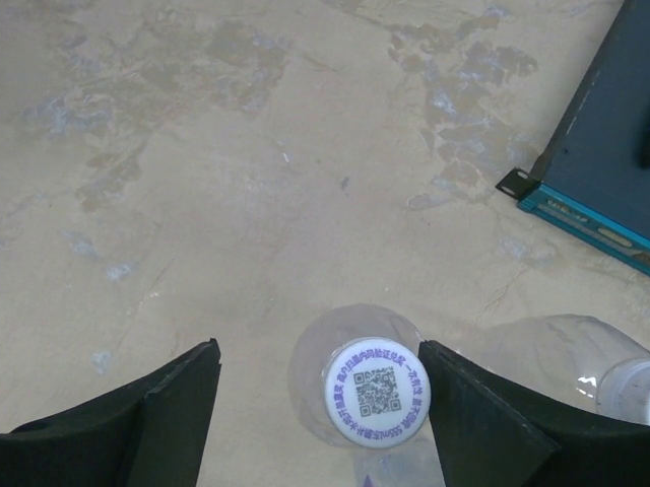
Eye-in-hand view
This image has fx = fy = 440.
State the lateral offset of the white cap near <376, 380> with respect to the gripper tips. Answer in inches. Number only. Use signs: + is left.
-0.6
